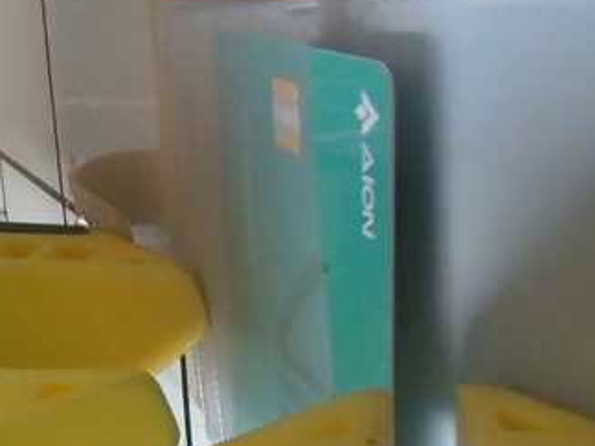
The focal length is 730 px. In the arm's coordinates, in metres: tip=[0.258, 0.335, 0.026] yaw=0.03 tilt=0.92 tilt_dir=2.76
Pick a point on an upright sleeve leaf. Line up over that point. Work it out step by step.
Upright sleeve leaf: at (423, 224)
Going straight down, the gripper lands at: (445, 414)
Offset right in the picture ≈ -0.002 m
Offset up in the picture ≈ 0.025 m
Picture right, in the arm's axes = (cos(yaw), sin(yaw)) = (cos(0.03), sin(0.03)) = (1.000, 0.030)
Picture up, in the arm's axes = (-sin(yaw), cos(yaw)) = (-0.030, 1.000)
Move = offset right × picture right + offset up × picture up = -0.002 × (1.000, 0.030) + 0.025 × (-0.030, 1.000) = (-0.003, 0.025) m
Goal = tip + move = (0.258, 0.335) + (-0.003, 0.025) = (0.255, 0.360) m
Distance to move = √((-0.003)² + 0.025²) = 0.025 m
Lined up before moving (within 0.02 m)? 0.025 ≥ 0.02, so no
